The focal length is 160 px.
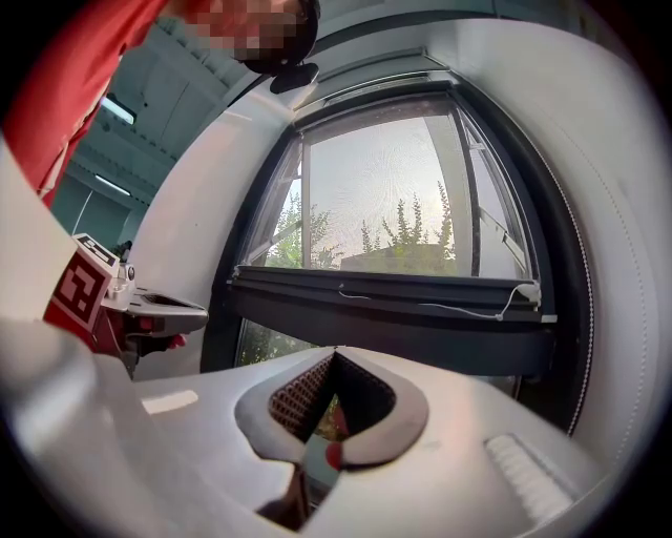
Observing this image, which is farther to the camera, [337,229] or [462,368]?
[337,229]

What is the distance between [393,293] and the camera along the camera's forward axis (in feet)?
0.733

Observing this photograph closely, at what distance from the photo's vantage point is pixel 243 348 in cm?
46.3

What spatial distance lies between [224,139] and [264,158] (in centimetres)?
17.2

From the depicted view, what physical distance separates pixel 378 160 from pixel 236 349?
2.836 feet

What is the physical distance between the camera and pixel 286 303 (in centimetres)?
31.4

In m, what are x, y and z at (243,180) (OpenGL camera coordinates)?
(-0.302, 0.299, -0.454)

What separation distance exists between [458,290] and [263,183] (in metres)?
0.616

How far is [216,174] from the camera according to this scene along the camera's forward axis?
37.1 cm

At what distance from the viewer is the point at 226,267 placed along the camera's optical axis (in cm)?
42.1

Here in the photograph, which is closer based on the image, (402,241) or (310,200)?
(402,241)

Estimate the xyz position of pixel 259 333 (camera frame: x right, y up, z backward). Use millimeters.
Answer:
(-238, -207, -472)

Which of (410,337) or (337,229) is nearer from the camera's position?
(410,337)

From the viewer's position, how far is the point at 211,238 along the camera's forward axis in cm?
38.7

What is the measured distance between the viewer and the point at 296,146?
2.021ft

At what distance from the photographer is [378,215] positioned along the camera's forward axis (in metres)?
0.583

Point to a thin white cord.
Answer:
[440, 306]

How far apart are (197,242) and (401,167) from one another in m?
0.715
